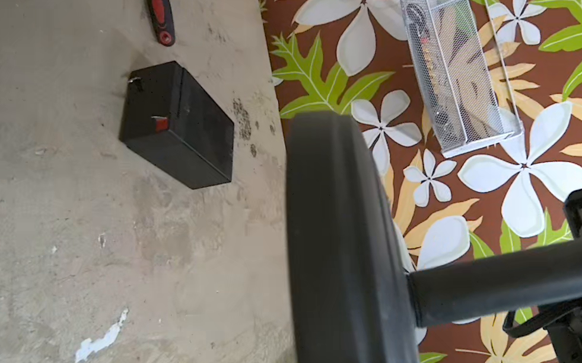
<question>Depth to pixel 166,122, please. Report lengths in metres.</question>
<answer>0.353 m.</answer>
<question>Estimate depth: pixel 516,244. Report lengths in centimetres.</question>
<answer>64.9 cm.</answer>
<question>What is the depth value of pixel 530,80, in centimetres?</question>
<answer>64.3 cm.</answer>
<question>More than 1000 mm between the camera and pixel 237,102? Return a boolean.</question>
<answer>False</answer>
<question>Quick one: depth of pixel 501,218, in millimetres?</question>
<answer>659 mm.</answer>
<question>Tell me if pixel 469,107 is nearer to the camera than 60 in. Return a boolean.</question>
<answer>True</answer>
